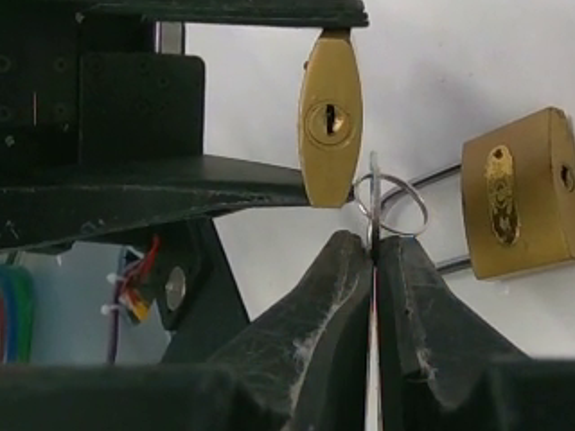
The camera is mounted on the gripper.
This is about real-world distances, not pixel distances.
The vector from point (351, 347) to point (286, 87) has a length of 36.7 cm.
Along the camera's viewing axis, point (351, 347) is 8.4 cm out.
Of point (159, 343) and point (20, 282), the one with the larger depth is point (20, 282).
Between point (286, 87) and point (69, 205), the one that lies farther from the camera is point (286, 87).
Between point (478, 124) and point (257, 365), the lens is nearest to point (257, 365).
